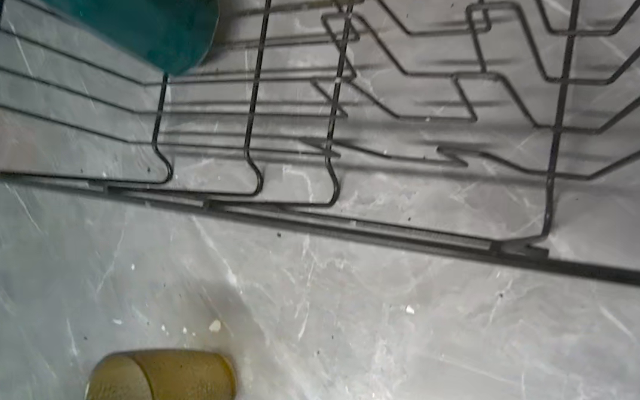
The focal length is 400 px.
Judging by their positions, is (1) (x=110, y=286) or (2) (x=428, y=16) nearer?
(2) (x=428, y=16)

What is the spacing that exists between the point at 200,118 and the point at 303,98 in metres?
0.112

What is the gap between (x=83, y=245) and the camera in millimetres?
472

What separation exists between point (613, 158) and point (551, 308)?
3.45 inches

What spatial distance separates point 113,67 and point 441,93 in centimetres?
37.1

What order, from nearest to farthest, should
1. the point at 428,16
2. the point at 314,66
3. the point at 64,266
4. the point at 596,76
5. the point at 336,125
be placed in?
the point at 596,76
the point at 428,16
the point at 336,125
the point at 314,66
the point at 64,266

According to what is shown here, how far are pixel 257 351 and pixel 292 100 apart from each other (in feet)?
0.622

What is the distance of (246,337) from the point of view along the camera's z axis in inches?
13.02

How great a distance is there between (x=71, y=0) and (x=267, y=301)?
0.747ft

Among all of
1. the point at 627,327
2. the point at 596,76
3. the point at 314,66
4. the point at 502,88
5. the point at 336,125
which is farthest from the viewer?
the point at 314,66

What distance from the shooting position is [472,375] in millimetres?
228

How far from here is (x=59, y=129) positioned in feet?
1.738

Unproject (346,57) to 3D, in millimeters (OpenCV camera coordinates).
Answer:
(23, -96, 304)

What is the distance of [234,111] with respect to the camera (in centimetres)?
37.4

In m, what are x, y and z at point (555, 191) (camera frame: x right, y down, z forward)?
(0.140, -0.005, 0.219)

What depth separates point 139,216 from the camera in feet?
1.405

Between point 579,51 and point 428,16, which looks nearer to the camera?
point 579,51

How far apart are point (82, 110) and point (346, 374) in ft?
1.348

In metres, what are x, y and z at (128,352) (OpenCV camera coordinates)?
(-0.123, 0.096, 0.284)

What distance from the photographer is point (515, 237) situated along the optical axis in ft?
0.746

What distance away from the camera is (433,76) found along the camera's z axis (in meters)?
0.253

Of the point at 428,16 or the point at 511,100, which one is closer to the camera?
the point at 511,100

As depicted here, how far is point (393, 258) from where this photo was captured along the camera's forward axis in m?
0.270
